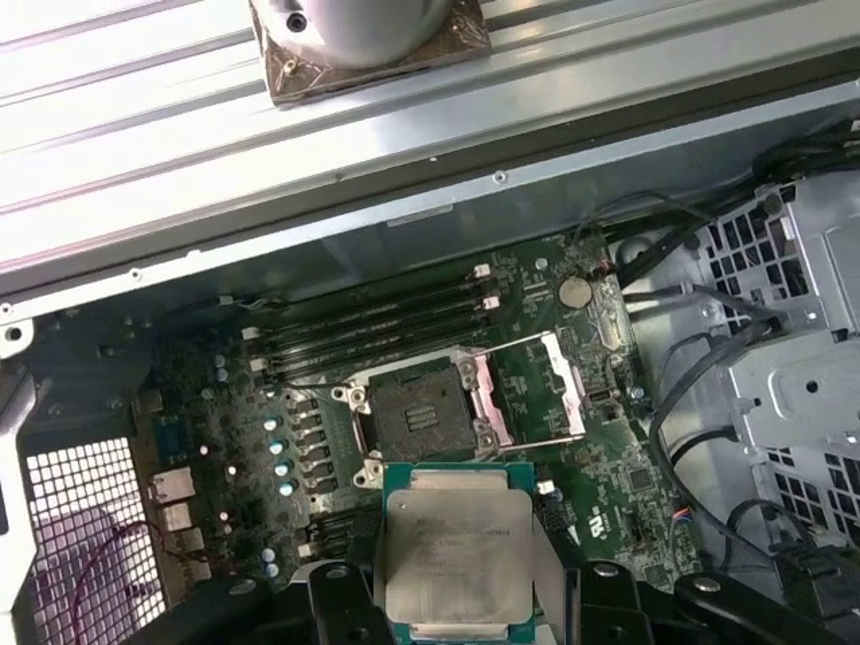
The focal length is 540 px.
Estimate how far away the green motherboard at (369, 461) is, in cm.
32.7
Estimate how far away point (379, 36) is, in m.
0.34
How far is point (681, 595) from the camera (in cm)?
10.6
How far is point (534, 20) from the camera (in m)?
0.38
